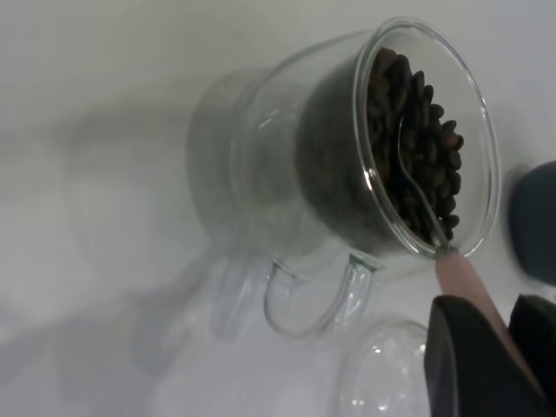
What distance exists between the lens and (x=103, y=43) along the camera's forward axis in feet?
0.649

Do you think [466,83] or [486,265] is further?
[486,265]

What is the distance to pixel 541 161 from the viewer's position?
44.7 centimetres

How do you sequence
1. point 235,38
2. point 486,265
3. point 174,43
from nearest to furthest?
1. point 174,43
2. point 235,38
3. point 486,265

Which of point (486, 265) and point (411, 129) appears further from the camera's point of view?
point (486, 265)

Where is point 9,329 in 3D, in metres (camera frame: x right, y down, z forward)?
(-0.083, 0.035, 0.163)

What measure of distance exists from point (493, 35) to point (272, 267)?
0.299 metres

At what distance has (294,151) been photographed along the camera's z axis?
204 mm

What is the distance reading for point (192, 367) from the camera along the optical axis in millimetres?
203

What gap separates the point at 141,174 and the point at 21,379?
0.260ft

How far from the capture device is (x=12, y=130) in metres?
0.172

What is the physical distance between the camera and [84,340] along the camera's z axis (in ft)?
0.582

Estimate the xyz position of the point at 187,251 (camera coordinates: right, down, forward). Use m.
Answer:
(-0.038, 0.014, 0.208)

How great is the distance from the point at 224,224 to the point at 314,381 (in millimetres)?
84

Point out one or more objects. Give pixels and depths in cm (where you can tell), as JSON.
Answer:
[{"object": "beans", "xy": [427, 155], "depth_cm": 20.2}, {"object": "pink spoon", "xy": [462, 276]}, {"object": "cup lid", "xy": [382, 373], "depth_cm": 27.5}]

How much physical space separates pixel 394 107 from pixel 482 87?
23.7cm

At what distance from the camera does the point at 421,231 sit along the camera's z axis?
0.181 metres

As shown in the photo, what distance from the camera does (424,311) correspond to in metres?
0.307
